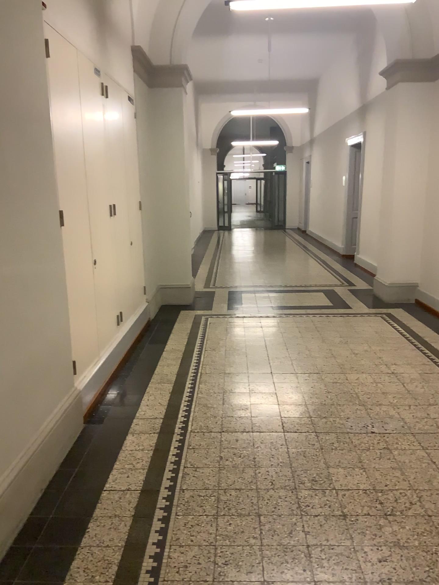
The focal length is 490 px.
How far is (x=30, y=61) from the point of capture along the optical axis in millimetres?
2490

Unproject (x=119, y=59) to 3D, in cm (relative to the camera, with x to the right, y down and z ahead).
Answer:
(-93, -213, 455)

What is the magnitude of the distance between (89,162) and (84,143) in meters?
0.14

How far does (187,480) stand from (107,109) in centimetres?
312

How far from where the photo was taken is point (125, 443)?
2992 mm

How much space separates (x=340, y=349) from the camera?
4.62m

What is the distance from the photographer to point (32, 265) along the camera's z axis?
98.8 inches

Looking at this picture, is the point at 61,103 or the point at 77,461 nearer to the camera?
the point at 77,461

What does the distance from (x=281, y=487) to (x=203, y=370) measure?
5.77ft

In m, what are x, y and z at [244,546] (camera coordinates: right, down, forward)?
(0.11, 1.14, 2.13)

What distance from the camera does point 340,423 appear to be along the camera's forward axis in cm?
320

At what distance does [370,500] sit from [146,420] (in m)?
1.53

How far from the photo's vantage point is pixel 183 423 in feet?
10.7

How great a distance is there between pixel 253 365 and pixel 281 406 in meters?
0.84

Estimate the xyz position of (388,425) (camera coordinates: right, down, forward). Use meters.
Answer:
(1.10, 0.90, 3.15)

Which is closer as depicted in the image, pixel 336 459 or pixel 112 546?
pixel 112 546

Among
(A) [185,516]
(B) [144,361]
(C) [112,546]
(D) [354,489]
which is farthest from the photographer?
(B) [144,361]

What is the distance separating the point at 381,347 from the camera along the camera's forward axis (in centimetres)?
466

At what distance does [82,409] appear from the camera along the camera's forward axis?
128 inches

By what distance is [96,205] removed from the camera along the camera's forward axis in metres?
3.77

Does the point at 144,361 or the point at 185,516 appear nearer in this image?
the point at 185,516

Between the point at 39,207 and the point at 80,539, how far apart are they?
5.36ft

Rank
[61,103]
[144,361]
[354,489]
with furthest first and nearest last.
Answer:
[144,361] > [61,103] > [354,489]
